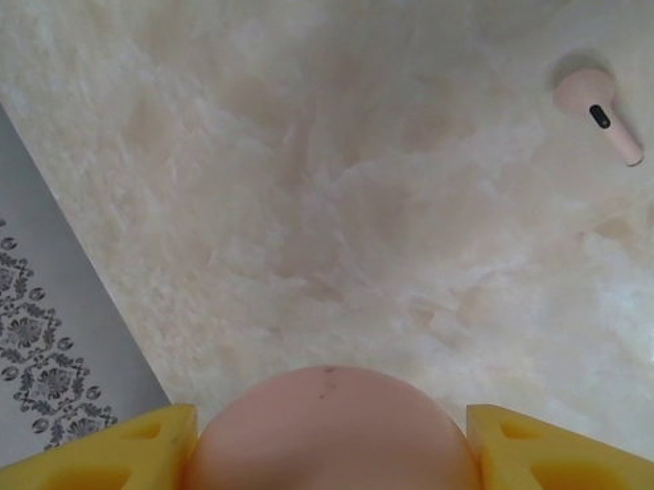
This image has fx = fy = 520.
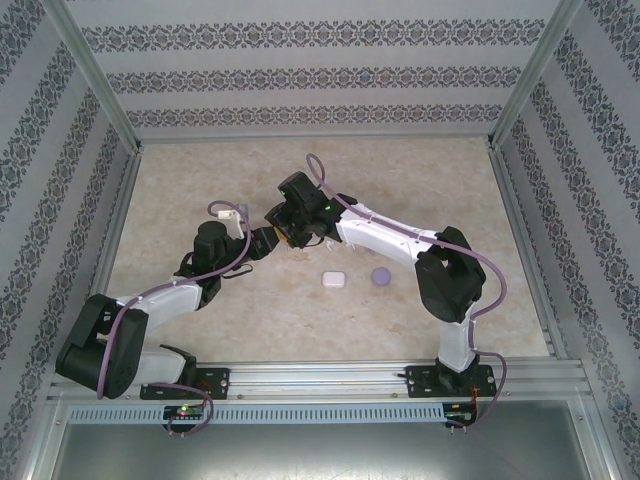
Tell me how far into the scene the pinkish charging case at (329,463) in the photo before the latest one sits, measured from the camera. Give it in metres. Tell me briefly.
Estimated at 0.077 m.
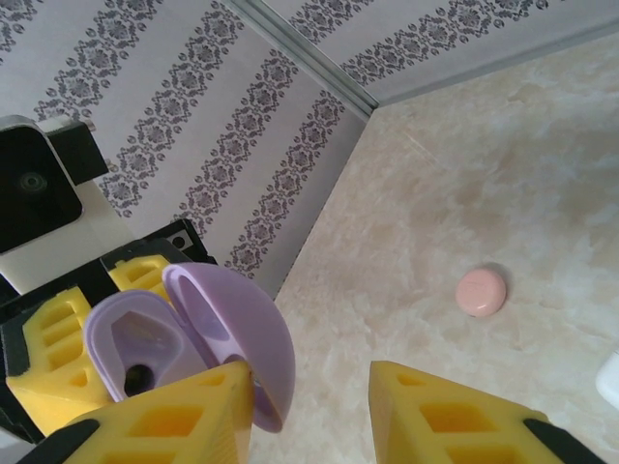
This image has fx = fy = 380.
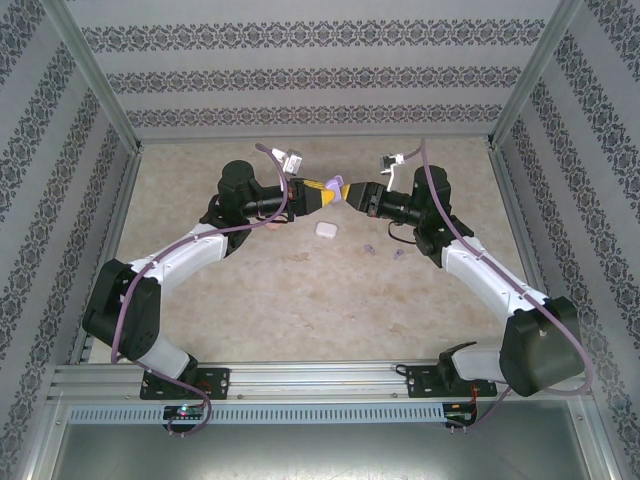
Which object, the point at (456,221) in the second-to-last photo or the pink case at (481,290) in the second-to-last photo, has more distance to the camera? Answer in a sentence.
The more distant is the point at (456,221) in the second-to-last photo.
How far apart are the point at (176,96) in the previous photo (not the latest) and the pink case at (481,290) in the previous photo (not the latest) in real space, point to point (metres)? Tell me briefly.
Best guess: 0.615 m.
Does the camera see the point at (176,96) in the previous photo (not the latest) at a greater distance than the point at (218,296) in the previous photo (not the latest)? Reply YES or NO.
YES
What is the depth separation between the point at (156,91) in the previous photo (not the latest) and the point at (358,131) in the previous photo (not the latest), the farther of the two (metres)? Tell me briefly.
Looks like 0.190 m.
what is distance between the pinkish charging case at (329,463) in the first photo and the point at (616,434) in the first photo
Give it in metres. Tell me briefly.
Approximately 0.171 m.
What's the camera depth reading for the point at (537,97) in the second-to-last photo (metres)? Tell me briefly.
Somewhere near 0.450 m.
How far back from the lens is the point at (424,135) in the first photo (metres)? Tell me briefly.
About 0.204 m from the camera.
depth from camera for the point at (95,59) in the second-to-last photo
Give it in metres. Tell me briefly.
Depth: 0.637 m.
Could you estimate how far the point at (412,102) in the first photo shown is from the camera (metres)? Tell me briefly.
Roughly 0.201 m.
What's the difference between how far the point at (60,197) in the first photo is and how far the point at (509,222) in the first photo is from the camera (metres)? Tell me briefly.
Approximately 0.305 m.
